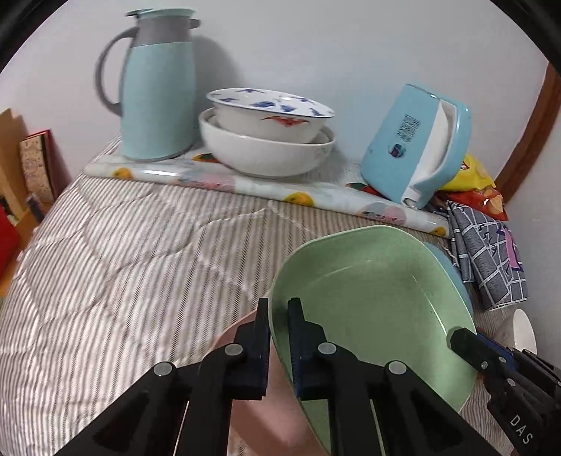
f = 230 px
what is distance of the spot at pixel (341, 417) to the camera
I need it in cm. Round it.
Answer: 4 centimetres
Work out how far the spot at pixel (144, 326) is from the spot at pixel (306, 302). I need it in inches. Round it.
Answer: 6 inches
